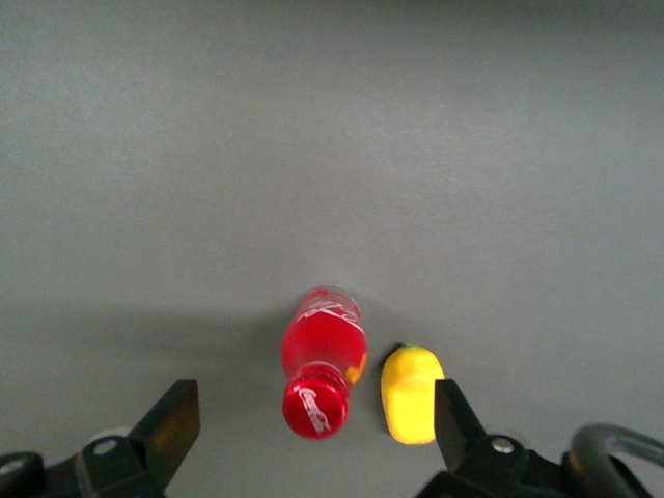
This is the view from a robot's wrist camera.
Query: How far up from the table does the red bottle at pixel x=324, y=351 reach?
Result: 187 millimetres.
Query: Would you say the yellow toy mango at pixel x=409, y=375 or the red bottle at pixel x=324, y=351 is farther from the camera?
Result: The yellow toy mango.
